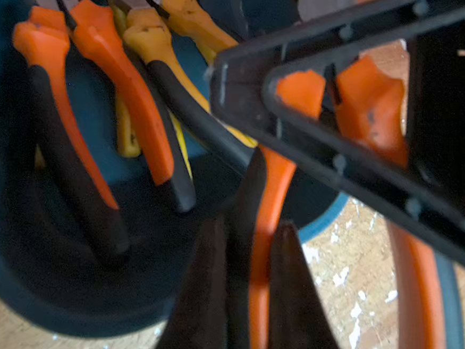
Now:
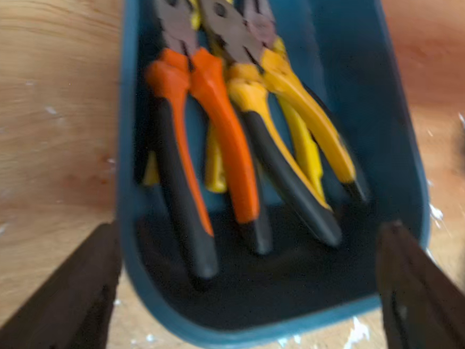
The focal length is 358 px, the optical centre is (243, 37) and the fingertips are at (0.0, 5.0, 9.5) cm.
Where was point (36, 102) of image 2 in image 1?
out of view
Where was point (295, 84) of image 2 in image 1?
[204, 21]
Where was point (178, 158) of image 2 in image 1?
[63, 131]
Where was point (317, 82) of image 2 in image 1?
[234, 16]
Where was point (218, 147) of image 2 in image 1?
[125, 108]
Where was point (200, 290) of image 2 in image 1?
[113, 270]
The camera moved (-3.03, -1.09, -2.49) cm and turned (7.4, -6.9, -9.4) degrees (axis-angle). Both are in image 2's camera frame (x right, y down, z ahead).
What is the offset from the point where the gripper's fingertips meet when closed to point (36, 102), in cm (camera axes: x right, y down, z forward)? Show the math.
In image 1: out of view, so can't triangulate
Depth ≈ 19.3 cm
Right of the camera ≈ -11.2 cm
Down from the camera ≈ 3.3 cm
From the fingertips = (right, down, depth) - fingertips = (-11.2, 3.3, 19.3) - (0.0, 5.0, 9.5) = (-11.2, -1.7, 9.8) cm
Would closing now pinch that exact spot? no
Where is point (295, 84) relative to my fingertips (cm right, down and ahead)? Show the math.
In image 1: (204, 21)
Lens distortion: small
With the camera's turn undone = (204, 21) rotated by (-7.4, 6.9, 9.4) degrees = (246, 65)
Disparity in x = 246 - 295 = -49 px
Pixels from centre = 246 - 243 = 3 px
Depth = (focal length × move right - pixels from centre × move ahead) / disparity = (358 × (-3.03) - 3 × (-2.49)) / (-49) = (-1084.74 - (-7.47)) / (-49) = -1077.27 / (-49) = 22.0 cm
Right of the camera ≈ 3.2 cm
Down from the camera ≈ 2.7 cm
From the fingertips = (right, down, depth) - fingertips = (3.2, 2.7, 22.0) - (0.0, 5.0, 9.5) = (3.2, -2.3, 12.5) cm
Would closing now pinch that exact spot? no
